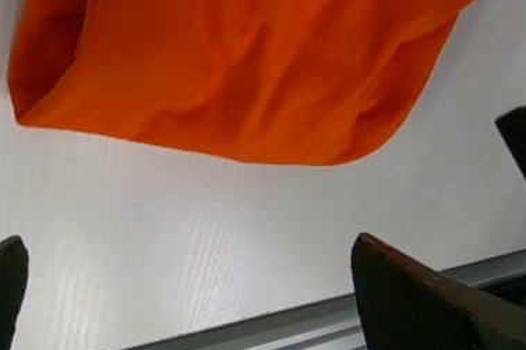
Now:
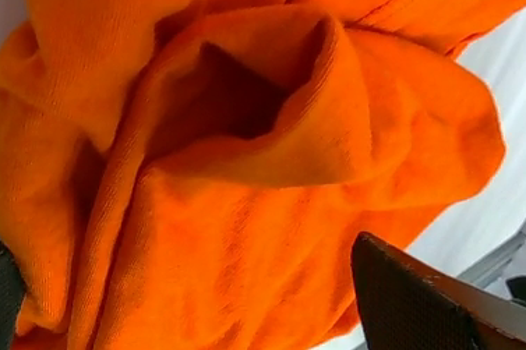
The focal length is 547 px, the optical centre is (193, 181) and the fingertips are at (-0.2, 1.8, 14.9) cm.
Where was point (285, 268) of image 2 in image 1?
out of view
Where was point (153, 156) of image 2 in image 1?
out of view
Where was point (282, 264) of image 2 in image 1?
out of view
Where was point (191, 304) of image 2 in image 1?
out of view
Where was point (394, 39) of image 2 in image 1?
out of view
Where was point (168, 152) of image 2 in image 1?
out of view
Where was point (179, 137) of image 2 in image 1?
out of view
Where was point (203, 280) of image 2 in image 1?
out of view
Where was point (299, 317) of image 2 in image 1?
[333, 58]
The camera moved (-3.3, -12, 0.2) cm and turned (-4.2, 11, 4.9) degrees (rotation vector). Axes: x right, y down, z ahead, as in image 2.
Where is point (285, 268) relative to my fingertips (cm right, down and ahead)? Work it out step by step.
Same point in image 1: out of view, so can't triangulate
Estimated depth ≈ 19.8 cm
Right of the camera = (x - centre x) * depth / focal length = (285 - 193) * 19.8 / 547 = 3.3 cm
Down from the camera = (y - centre y) * depth / focal length = (268 - 181) * 19.8 / 547 = 3.1 cm
From the fingertips = (right, down, depth) - fingertips = (3.3, 3.1, 19.8) - (-0.2, 1.8, 14.9) = (3.5, 1.3, 4.9) cm
Between the fingers? no
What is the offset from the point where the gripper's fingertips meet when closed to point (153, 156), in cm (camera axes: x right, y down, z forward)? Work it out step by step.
Same point in image 1: out of view, so can't triangulate
Estimated depth ≈ 13.1 cm
Right of the camera = (x - centre x) * depth / focal length = (153 - 193) * 13.1 / 547 = -1.0 cm
Down from the camera = (y - centre y) * depth / focal length = (156 - 181) * 13.1 / 547 = -0.6 cm
From the fingertips = (right, down, depth) - fingertips = (-1.0, -0.6, 13.1) - (-0.2, 1.8, 14.9) = (-0.8, -2.4, -1.8) cm
Between the fingers? no
